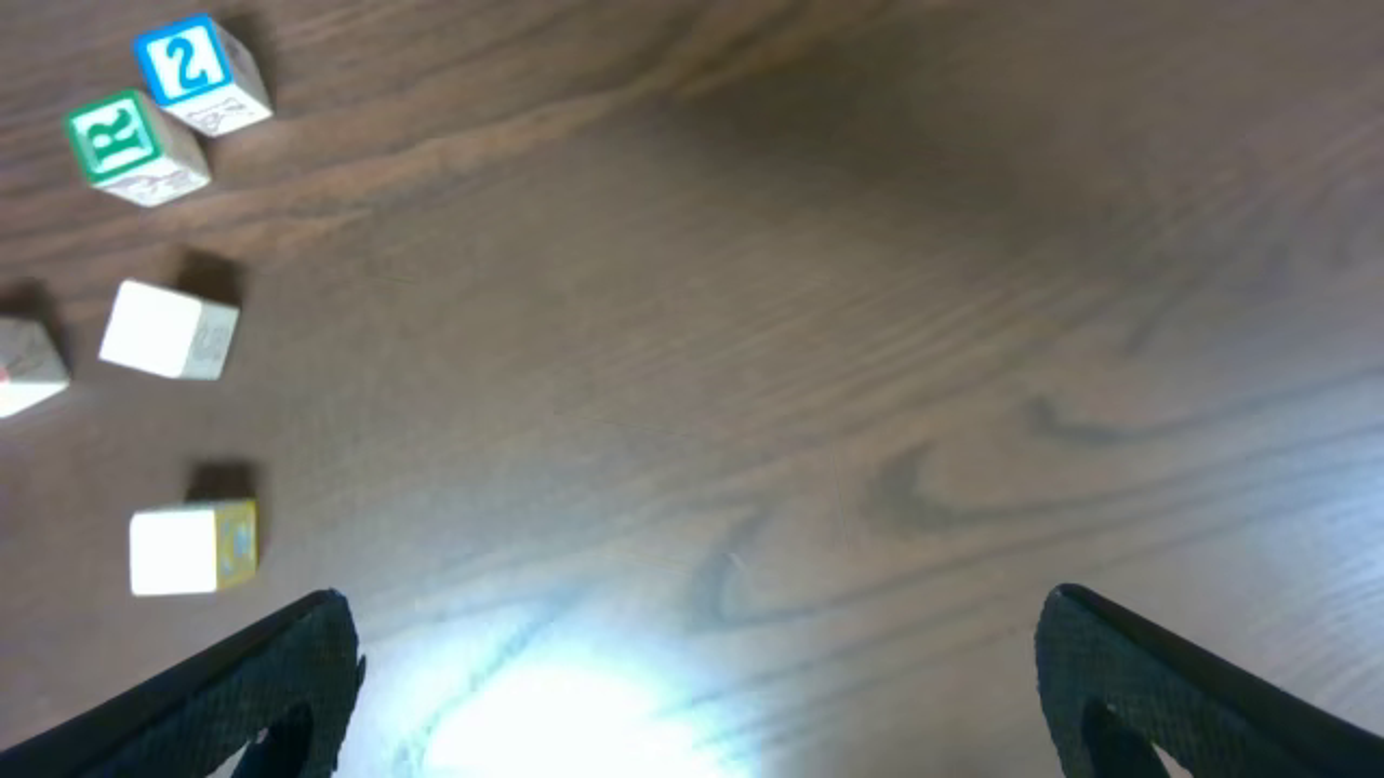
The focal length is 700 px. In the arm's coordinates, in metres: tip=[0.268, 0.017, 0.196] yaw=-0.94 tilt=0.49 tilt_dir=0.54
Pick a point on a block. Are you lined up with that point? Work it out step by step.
Block: at (141, 161)
Where the gripper would land: (663, 498)
Error right in the image ~ -0.200 m
Error up in the image ~ 0.129 m
Image right, in the arm's axes = (cos(yaw), sin(yaw)) = (cos(-0.94), sin(-0.94)) = (0.590, -0.808)
Image up, in the arm's axes = (-sin(yaw), cos(yaw)) = (0.808, 0.590)
Move = error right * image right + error up * image up = -0.200 * (0.590, -0.808) + 0.129 * (0.808, 0.590) = (-0.014, 0.238) m
Goal = tip + move = (0.268, 0.017) + (-0.014, 0.238) = (0.254, 0.255) m
Distance to move = sqrt((-0.014)**2 + 0.238**2) = 0.238 m
Lined up (within 0.02 m)? 0.238 >= 0.02, so no
